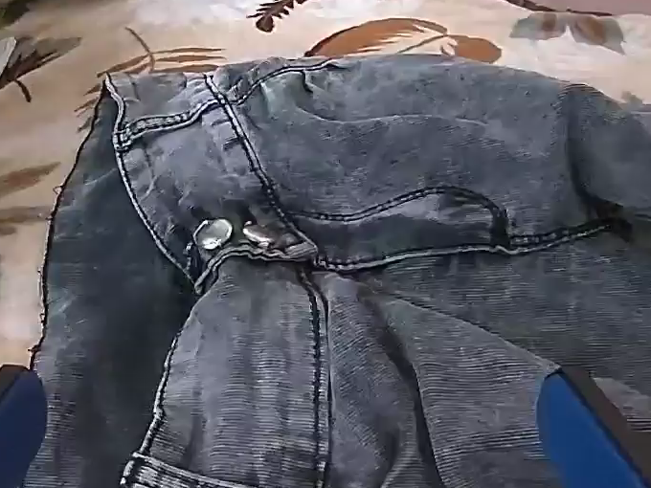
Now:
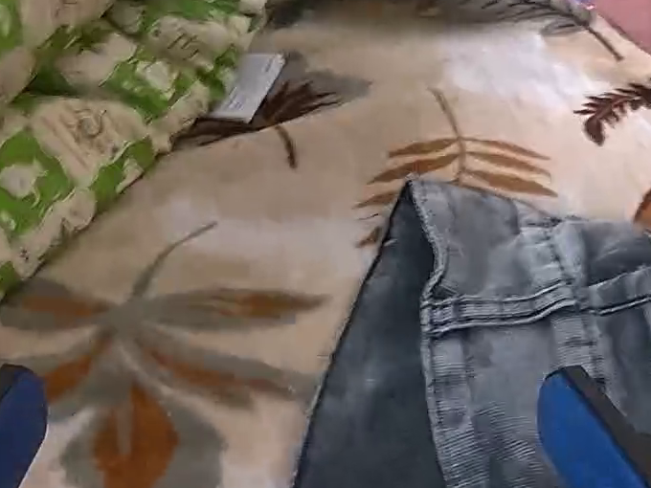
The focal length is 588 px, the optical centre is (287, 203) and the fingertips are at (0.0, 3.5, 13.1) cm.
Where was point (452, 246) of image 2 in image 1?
[132, 100]
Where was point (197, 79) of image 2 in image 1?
out of view
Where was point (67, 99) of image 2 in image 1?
out of view
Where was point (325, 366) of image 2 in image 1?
[58, 193]
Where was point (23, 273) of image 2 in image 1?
out of view
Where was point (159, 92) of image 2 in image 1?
out of view
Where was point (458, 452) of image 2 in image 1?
[149, 206]
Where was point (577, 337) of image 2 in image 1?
[220, 118]
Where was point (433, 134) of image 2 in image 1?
[130, 56]
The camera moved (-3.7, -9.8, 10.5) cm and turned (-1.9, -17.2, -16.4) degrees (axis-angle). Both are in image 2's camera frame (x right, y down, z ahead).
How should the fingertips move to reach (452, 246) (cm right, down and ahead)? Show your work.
Match in image 1: (132, 100)
Lens distortion: small
Corrected for the turn = (132, 100) rotated by (1.9, 17.2, 16.4) degrees = (346, 69)
Disparity in y = 69 - 246 = -177 px
Pixels from centre = 69 - 203 = -134 px
Depth = (focal length · move down - pixels from centre · move ahead) / disparity = (588 · (-9.8) - (-134) · 10.5) / (-177) = (-5762.4 - (-1407)) / (-177) = -4355.4 / (-177) = 24.6 cm
Right of the camera ≈ 7.1 cm
Down from the camera ≈ 1.9 cm
Offset = (right, down, depth) - fingertips = (7.1, 1.9, 24.6) - (0.0, 3.5, 13.1) = (7.1, -1.6, 11.5) cm
Would the fingertips close on that exact spot? no
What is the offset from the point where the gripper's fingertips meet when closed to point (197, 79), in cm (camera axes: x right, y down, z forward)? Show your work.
Match in image 1: out of view, so can't triangulate
Depth by eye ≈ 31.9 cm
Right of the camera = (x - centre x) · depth / focal length = (197 - 287) · 31.9 / 588 = -4.9 cm
Down from the camera = (y - centre y) · depth / focal length = (79 - 203) · 31.9 / 588 = -6.7 cm
Offset = (right, down, depth) - fingertips = (-4.9, -6.7, 31.9) - (0.0, 3.5, 13.1) = (-4.9, -10.2, 18.8) cm
Would the fingertips close on that exact spot? no
